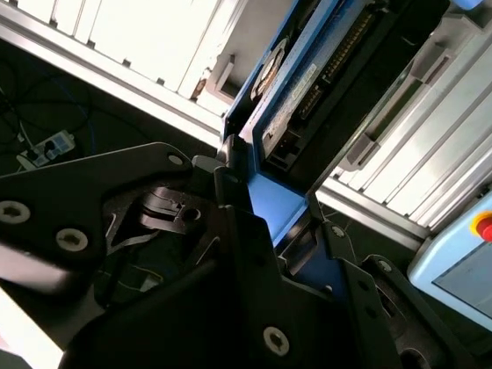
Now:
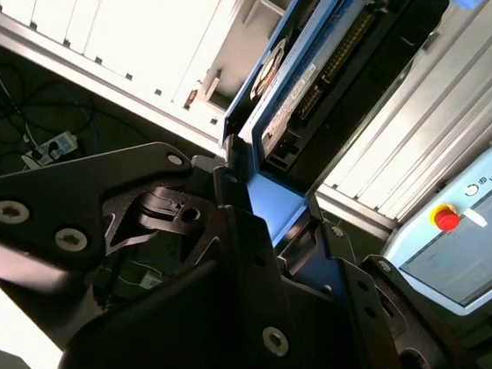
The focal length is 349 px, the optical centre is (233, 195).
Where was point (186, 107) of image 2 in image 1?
[193, 99]
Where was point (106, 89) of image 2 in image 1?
[100, 78]
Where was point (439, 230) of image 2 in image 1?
[481, 240]
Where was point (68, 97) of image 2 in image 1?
[65, 94]
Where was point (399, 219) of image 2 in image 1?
[432, 227]
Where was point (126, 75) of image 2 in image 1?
[124, 61]
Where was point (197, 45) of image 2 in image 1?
[206, 25]
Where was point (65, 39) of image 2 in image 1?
[51, 19]
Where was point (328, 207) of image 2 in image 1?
[351, 213]
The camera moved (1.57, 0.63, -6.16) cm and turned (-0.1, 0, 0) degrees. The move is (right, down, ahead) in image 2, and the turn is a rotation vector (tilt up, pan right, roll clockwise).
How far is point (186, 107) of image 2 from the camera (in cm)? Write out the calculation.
Match in image 1: (193, 99)
Lens distortion: small
With the camera's turn undone = (193, 99) rotated by (0.1, 0, 0) degrees = (193, 98)
Shift in y = 98 - 107 = -9 px, too small to triangulate
Depth by eye ≈ 45.3 cm
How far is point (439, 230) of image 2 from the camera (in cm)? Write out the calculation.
Match in image 1: (481, 240)
Lens distortion: small
With the camera's turn undone = (481, 240) rotated by (0.1, 0, 0) degrees = (481, 239)
Shift in x = 481 - 439 = 42 px
Pixels from centre = 481 - 233 = 248 px
Depth = (focal length · move right - pixels from centre · move ahead) / shift = (349 · 1.57 - 248 · (-6.16)) / 42 = (547.93 - (-1527.68)) / 42 = 2075.61 / 42 = 49.4 cm
